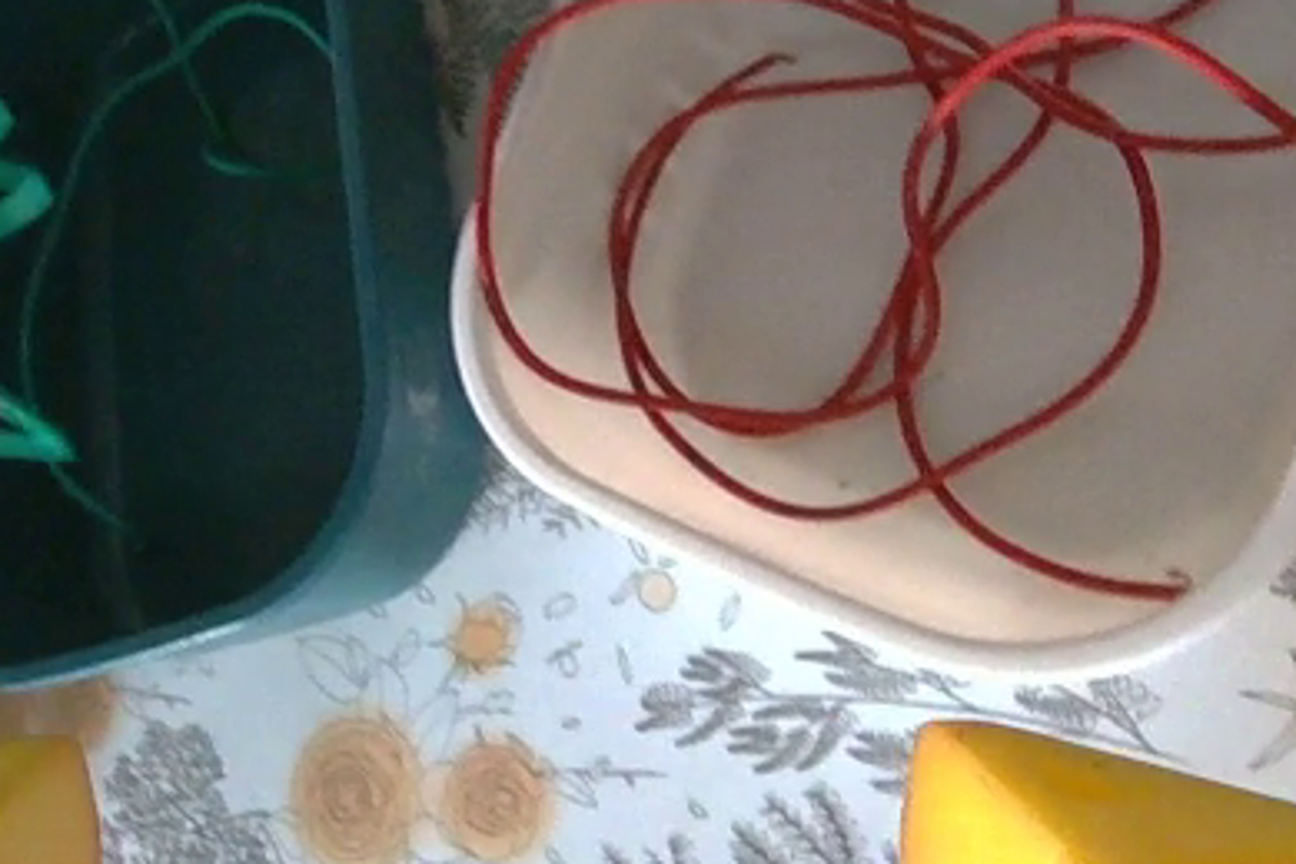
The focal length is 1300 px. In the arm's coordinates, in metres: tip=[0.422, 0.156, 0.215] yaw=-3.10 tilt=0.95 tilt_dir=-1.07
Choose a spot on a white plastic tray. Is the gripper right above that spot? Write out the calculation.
White plastic tray: pixel (1201, 460)
Going straight down, the gripper lands at: (1029, 795)
Gap right in the image ≈ 0.042 m
Gap up in the image ≈ 0.059 m
Image right, in the arm's axes = (cos(yaw), sin(yaw)) = (cos(-3.10), sin(-3.10)) = (-0.999, -0.042)
Image up, in the arm's axes = (-sin(yaw), cos(yaw)) = (0.042, -0.999)
Move = gap right * image right + gap up * image up = 0.042 * (-0.999, -0.042) + 0.059 * (0.042, -0.999) = (-0.039, -0.061) m
Target = tip + move = (0.422, 0.156) + (-0.039, -0.061) = (0.383, 0.095) m
Length of the move = sqrt((-0.039)^2 + (-0.061)^2) = 0.072 m
Lined up (within 0.02 m)? 0.072 >= 0.02, so no
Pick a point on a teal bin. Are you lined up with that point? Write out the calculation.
Teal bin: pixel (244, 350)
Going straight down, the gripper lands at: (1029, 795)
Gap right in the image ≈ -0.202 m
Gap up in the image ≈ 0.130 m
Image right, in the arm's axes = (cos(yaw), sin(yaw)) = (cos(-3.10), sin(-3.10)) = (-0.999, -0.042)
Image up, in the arm's axes = (-sin(yaw), cos(yaw)) = (0.042, -0.999)
Move = gap right * image right + gap up * image up = -0.202 * (-0.999, -0.042) + 0.130 * (0.042, -0.999) = (0.207, -0.121) m
Target = tip + move = (0.422, 0.156) + (0.207, -0.121) = (0.629, 0.035) m
Length of the move = sqrt(0.207^2 + (-0.121)^2) = 0.240 m
Lined up (within 0.02 m)? 0.240 >= 0.02, so no
